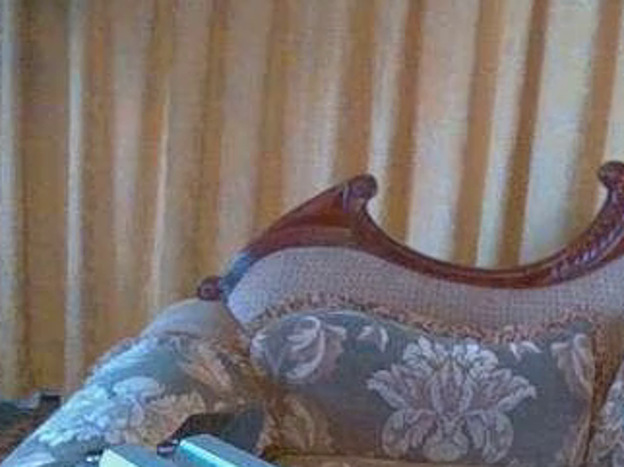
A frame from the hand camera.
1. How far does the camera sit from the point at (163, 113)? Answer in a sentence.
The distance between the lens and the point at (163, 113) is 223.7 centimeters.
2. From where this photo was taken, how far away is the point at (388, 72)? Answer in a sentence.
The z-distance from the camera to the point at (388, 72) is 213.2 centimeters.
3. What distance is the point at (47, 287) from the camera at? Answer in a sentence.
The camera sees the point at (47, 287) at a depth of 235.8 centimeters.
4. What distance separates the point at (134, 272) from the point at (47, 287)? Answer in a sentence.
In the real scene, the point at (134, 272) and the point at (47, 287) are separated by 25.7 centimeters, point to point.
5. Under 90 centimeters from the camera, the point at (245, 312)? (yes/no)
no
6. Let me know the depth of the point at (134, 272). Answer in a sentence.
The z-distance from the camera to the point at (134, 272) is 234.6 centimeters.
